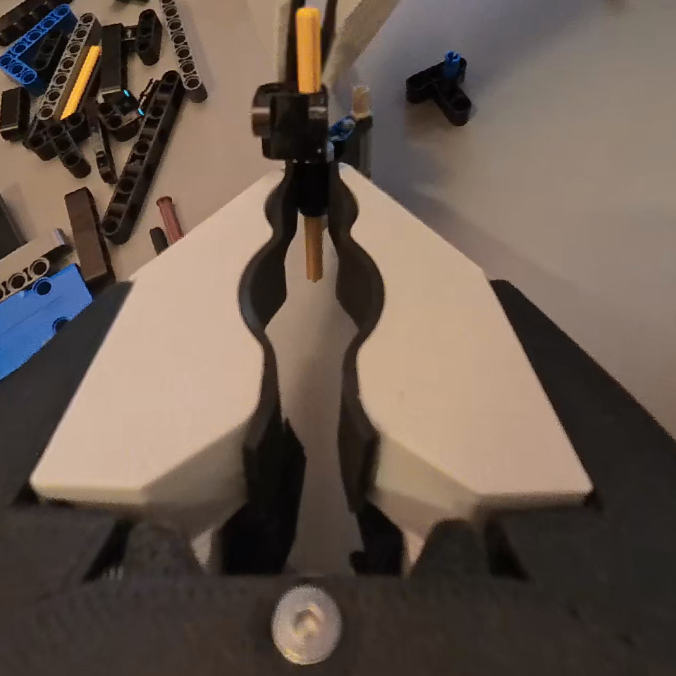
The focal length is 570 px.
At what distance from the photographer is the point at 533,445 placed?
0.240 feet

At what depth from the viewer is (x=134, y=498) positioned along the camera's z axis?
0.07 meters

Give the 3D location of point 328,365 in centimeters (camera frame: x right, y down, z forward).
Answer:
(-0.4, 0.6, 17.6)

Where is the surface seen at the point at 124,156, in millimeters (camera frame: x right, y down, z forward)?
(-81, -70, 202)

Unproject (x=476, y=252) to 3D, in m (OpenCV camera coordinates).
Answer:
(0.044, -0.029, 0.181)

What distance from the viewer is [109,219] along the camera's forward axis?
18.6cm

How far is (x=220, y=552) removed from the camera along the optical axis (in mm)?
165

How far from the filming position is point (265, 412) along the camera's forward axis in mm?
76

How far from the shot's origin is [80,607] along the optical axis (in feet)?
0.18

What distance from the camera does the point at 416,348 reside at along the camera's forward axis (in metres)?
0.08

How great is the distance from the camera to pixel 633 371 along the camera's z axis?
169 mm

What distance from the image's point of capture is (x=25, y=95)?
208 mm
